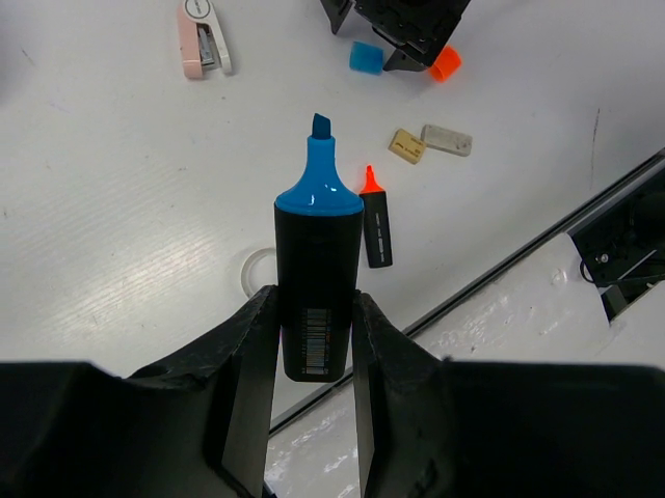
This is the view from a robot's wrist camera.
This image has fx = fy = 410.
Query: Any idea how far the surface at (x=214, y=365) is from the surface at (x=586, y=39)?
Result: 23.2 inches
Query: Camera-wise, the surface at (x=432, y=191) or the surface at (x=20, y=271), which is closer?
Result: the surface at (x=20, y=271)
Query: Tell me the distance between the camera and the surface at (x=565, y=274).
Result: 17.8 inches
